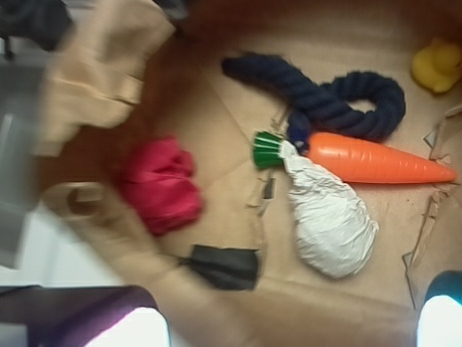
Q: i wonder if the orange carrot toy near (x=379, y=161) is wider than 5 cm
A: No
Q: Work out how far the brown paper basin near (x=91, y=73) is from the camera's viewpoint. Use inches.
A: Around 5.6 in
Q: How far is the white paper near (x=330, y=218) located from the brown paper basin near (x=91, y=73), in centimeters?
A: Around 13.4 cm
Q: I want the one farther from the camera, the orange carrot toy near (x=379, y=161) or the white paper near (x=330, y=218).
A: The orange carrot toy
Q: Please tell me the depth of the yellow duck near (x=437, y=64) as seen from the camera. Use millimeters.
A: Around 214 mm
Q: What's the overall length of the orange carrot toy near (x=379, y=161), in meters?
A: Around 0.096 m
